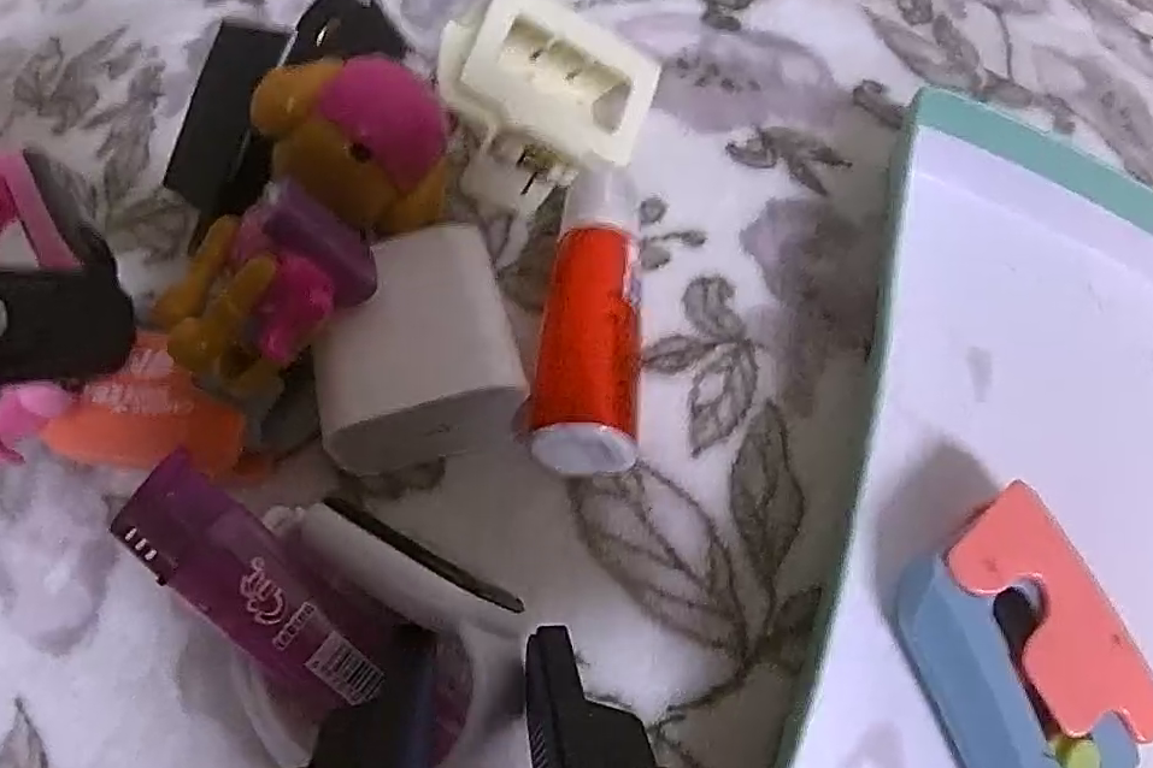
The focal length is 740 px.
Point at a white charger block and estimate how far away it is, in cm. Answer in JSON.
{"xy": [421, 372], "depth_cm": 14.0}
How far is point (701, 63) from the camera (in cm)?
19.6
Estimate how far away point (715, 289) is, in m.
0.169
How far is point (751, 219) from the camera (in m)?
0.175
